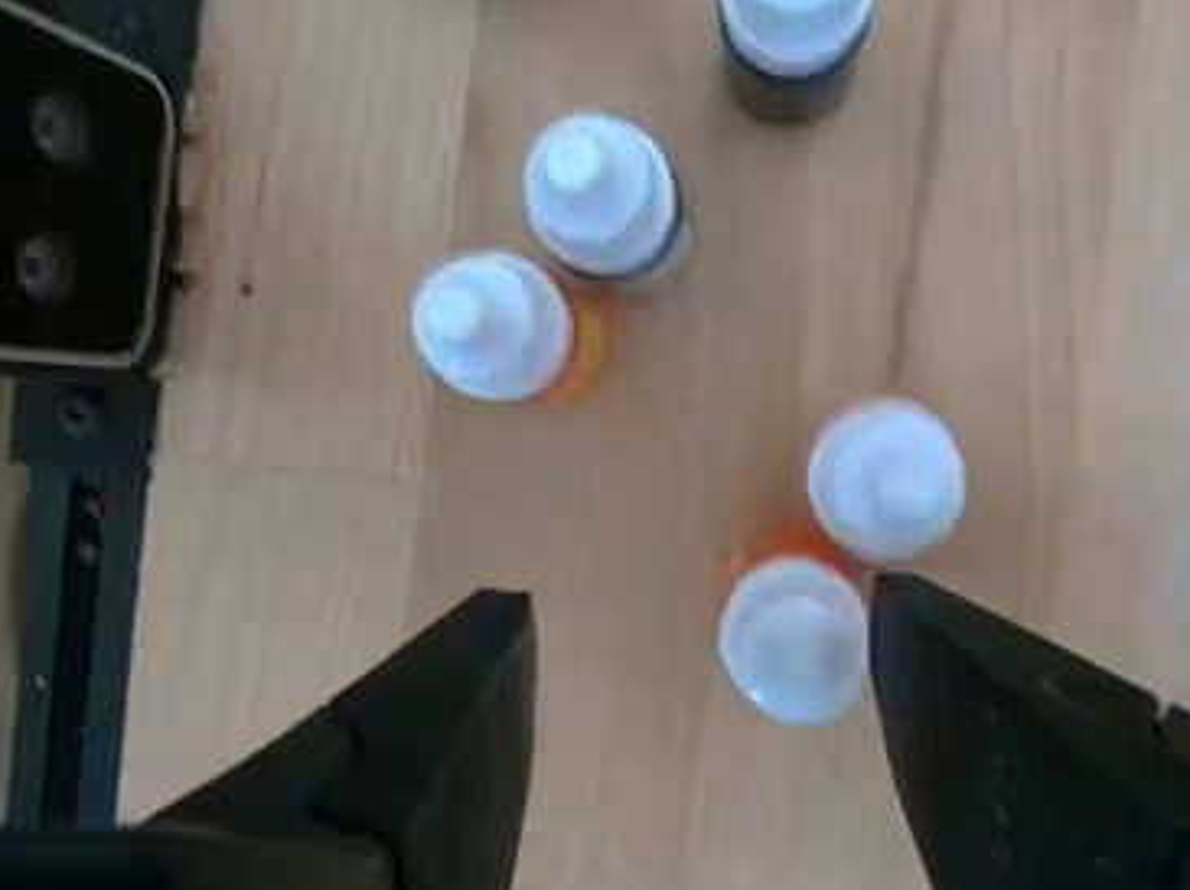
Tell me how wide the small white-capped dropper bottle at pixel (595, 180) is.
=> 18 mm
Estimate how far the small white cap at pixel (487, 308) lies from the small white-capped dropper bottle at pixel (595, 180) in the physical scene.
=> 18 mm
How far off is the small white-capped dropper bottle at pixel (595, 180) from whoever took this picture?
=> 114 mm
